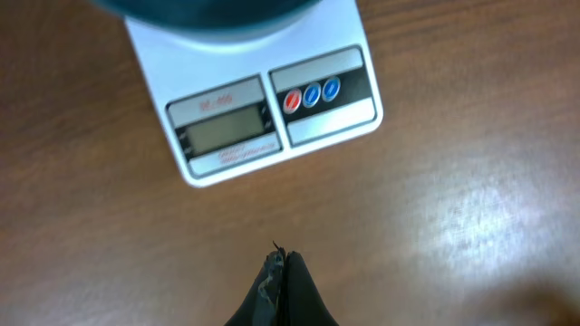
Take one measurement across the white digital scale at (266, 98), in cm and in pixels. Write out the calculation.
Actual span ≈ 15.3 cm
Opposite edges: (155, 106), (366, 38)
Span in the image = √((366 − 155)² + (106 − 38)²) = 222 px
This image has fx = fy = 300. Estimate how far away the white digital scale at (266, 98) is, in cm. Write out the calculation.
Distance = focal length × actual span / span in the image = 300 × 15.3 / 222 = 20.7 cm
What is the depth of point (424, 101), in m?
0.23
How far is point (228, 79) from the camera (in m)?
0.20
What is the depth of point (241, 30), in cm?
12.3
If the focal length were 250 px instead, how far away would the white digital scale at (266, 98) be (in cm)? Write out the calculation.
Distance = focal length × actual span / span in the image = 250 × 15.3 / 222 = 17.2 cm
